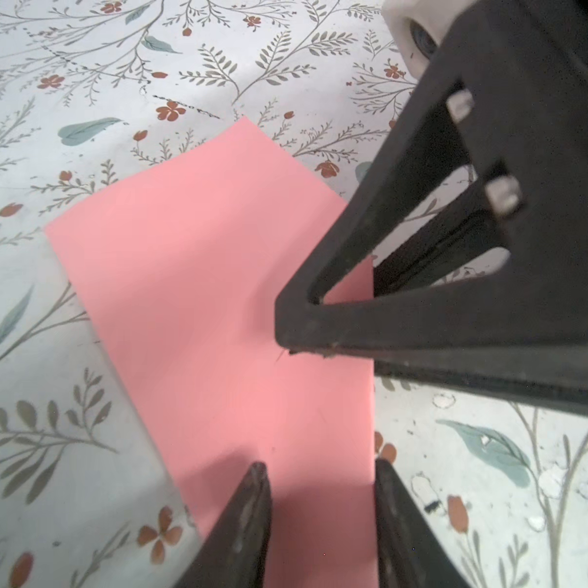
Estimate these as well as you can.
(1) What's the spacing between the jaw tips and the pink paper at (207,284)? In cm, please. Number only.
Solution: 8.1
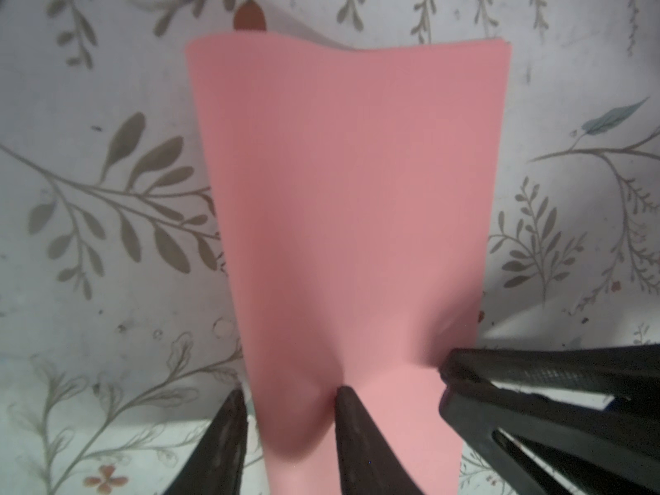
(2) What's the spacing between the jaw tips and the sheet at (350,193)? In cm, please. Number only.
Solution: 6.8
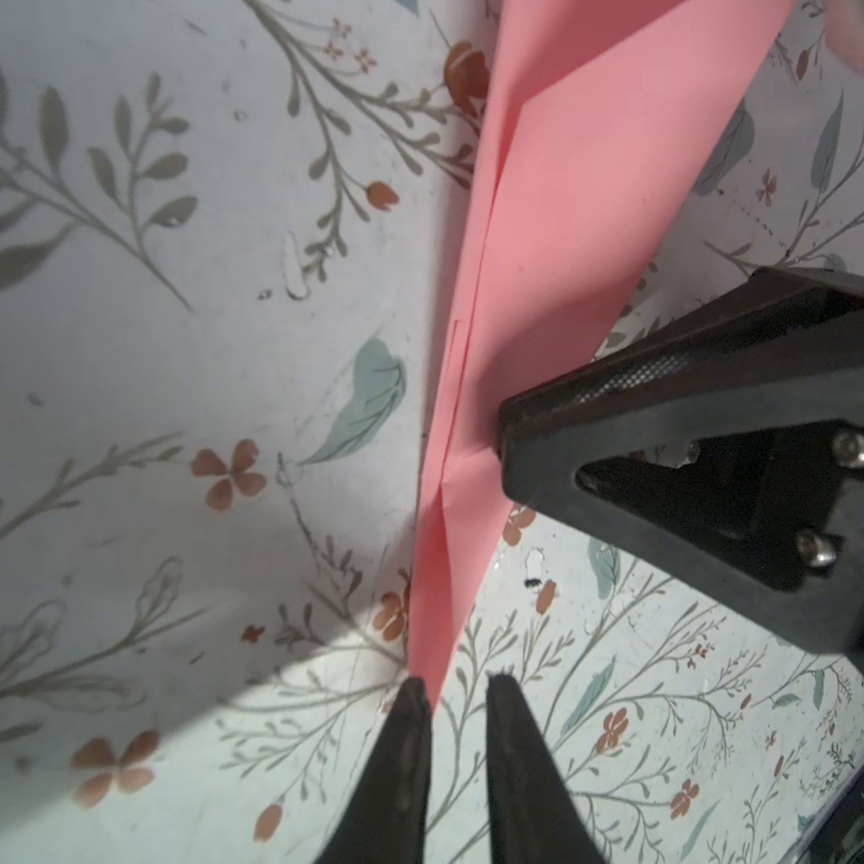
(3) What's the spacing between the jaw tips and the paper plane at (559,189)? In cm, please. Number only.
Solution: 10.7
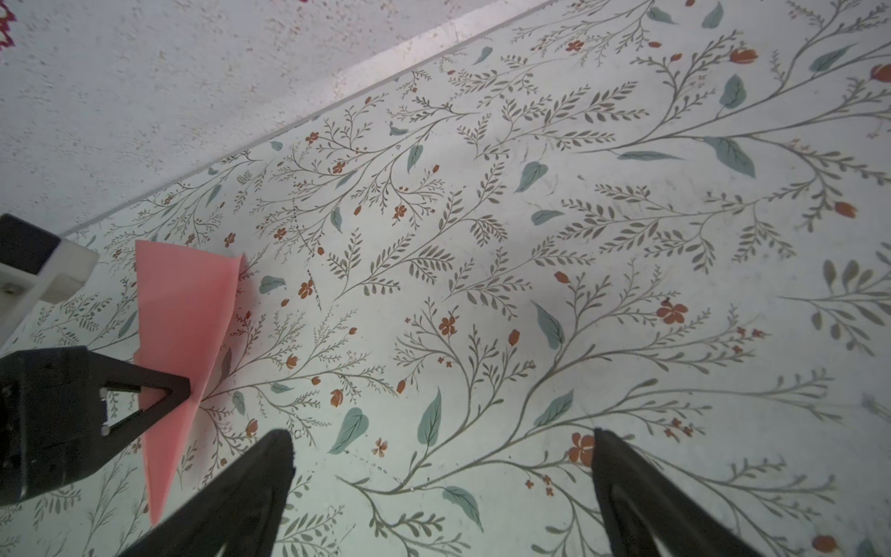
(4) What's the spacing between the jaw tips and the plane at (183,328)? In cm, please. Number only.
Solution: 28.0
